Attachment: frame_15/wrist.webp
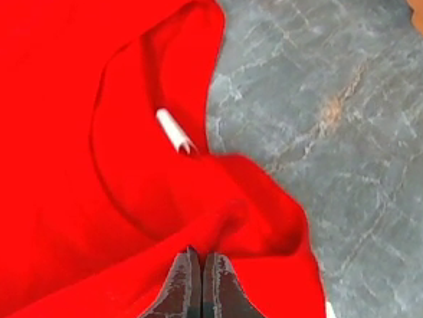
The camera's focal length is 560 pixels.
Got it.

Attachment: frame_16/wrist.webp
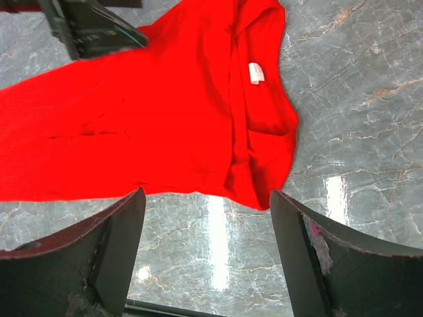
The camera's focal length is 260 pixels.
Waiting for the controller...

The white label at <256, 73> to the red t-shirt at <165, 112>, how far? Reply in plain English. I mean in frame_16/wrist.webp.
The distance is about 13.5 centimetres.
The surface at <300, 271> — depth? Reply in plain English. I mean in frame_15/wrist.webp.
It's roughly 27.4 centimetres from the lens.
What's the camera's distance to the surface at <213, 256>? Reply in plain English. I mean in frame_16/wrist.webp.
I'd say 35.1 centimetres.
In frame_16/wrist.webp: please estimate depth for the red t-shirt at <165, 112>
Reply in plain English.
Roughly 36.5 centimetres from the viewpoint.
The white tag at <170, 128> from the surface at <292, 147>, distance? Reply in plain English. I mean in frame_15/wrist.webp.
Roughly 6.9 centimetres.
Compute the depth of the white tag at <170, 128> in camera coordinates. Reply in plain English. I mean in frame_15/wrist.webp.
Roughly 28.4 centimetres.
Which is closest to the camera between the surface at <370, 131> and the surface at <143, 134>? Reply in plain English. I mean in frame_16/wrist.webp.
The surface at <370, 131> is nearer the lens.
